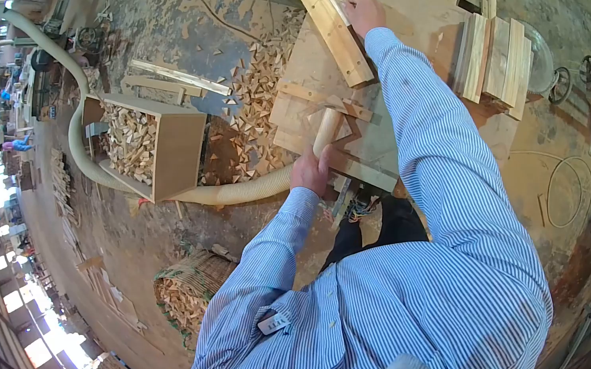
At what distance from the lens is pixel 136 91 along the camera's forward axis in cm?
188.2

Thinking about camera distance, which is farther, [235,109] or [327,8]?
[235,109]

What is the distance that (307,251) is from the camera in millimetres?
1625

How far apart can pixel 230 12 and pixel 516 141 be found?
2.14m

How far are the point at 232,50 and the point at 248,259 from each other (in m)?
1.53

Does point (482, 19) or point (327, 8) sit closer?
point (482, 19)

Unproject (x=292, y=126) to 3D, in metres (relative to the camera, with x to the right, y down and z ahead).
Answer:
(-0.007, -0.145, 0.603)

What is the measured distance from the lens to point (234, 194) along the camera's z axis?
152.7 cm

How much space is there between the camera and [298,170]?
55.6 cm

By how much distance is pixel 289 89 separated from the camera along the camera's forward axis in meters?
0.56

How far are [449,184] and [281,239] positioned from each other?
31.8 cm

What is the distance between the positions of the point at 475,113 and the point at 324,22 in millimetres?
429

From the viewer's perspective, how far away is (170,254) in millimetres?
2147

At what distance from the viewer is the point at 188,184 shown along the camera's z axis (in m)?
1.60

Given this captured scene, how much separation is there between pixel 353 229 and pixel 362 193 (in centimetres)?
59.8

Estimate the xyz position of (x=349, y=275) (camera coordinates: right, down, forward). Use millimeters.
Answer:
(91, 158, 395)

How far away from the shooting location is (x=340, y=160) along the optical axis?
0.60 metres

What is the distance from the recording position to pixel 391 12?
17.72 inches

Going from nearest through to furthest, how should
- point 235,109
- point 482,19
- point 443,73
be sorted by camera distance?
point 482,19 < point 443,73 < point 235,109

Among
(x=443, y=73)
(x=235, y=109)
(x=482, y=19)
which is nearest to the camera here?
(x=482, y=19)

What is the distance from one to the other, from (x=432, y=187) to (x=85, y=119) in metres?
2.35

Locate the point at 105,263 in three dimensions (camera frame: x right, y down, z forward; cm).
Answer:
(-294.8, 125.1, 278.7)
